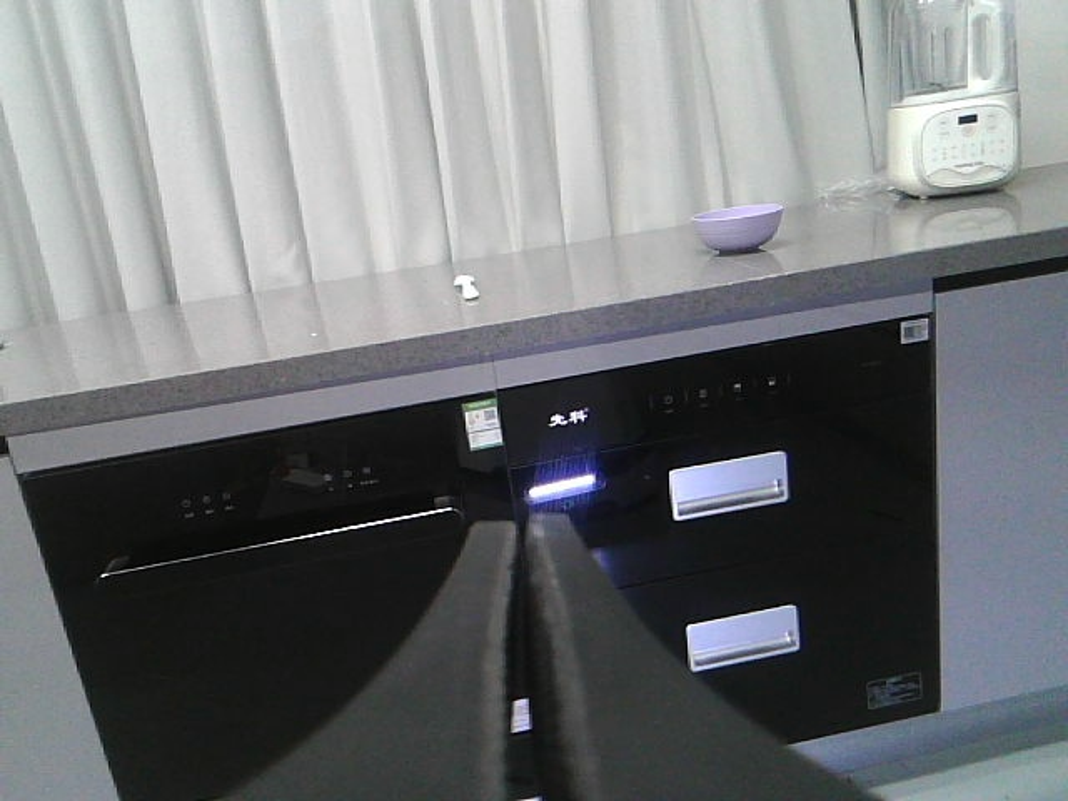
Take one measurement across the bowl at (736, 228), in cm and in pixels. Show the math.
Real size ≈ 11.7 cm
Edges: (698, 233), (777, 224)
Size in the image = √((777 - 698)² + (233 - 224)²) = 80 px
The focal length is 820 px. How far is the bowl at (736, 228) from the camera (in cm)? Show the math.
Depth = focal length × real size / size in the image = 820 × 11.7 / 80 = 119.9 cm
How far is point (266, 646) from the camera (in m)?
1.065
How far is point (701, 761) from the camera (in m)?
0.064
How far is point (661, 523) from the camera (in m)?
1.108
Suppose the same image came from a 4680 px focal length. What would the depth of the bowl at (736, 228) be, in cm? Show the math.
Depth = focal length × real size / size in the image = 4680 × 11.7 / 80 = 684.5 cm
